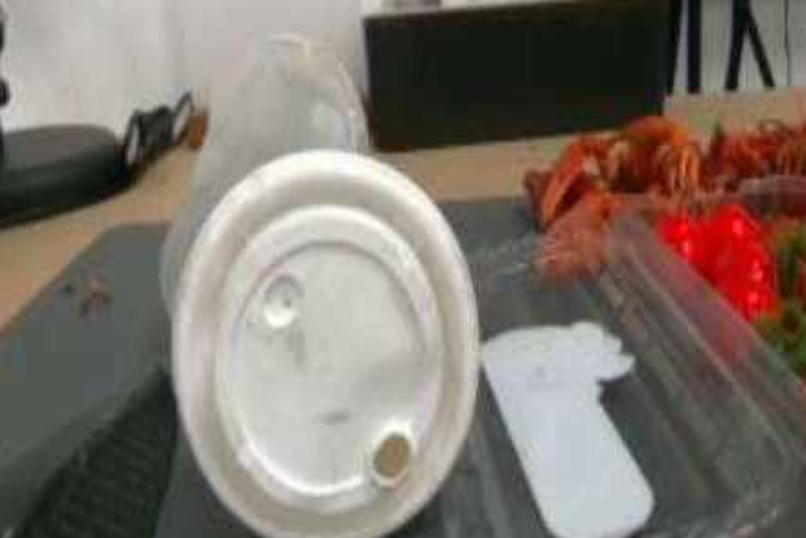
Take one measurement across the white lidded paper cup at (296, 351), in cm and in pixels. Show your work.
True size ≈ 9.0 cm
Endpoints: (172, 357), (479, 343)
Size in pixels = √((479 - 172)² + (357 - 343)²) = 307 px
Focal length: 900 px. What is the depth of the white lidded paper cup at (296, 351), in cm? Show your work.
Depth = focal length × true size / size in pixels = 900 × 9.0 / 307 = 26.4 cm
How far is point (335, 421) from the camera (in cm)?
26.8
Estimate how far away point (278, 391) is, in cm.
26.6
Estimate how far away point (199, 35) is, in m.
0.729
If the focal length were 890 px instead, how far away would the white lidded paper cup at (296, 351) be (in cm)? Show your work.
Depth = focal length × true size / size in pixels = 890 × 9.0 / 307 = 26.1 cm
